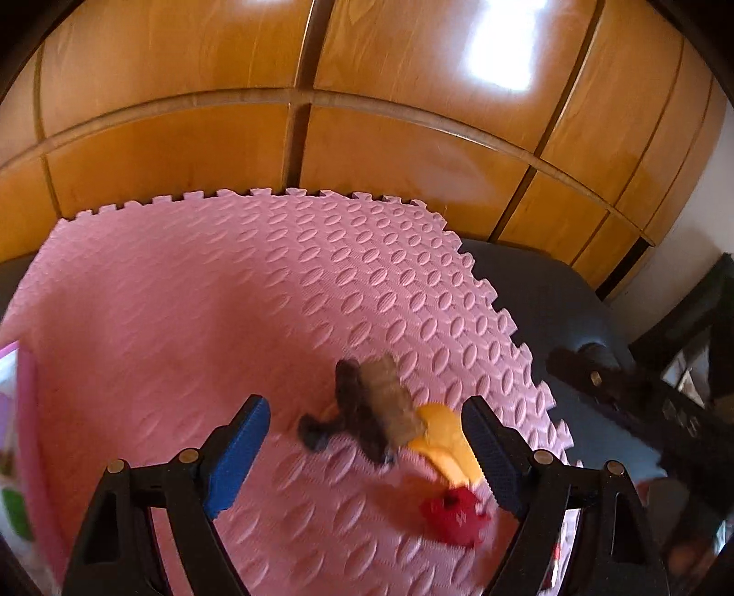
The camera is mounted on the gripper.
What's the depth to the surface at <300, 295>? I need it in inches.
Answer: 9.1 inches.
the depth at the pink foam mat at <229, 321>? I need it in inches.
Answer: Roughly 7.8 inches from the viewpoint.
Could you check if the red block at <453, 513> is closer to the camera than 10 inches? Write 1 for yes and 0 for no.
Answer: 1
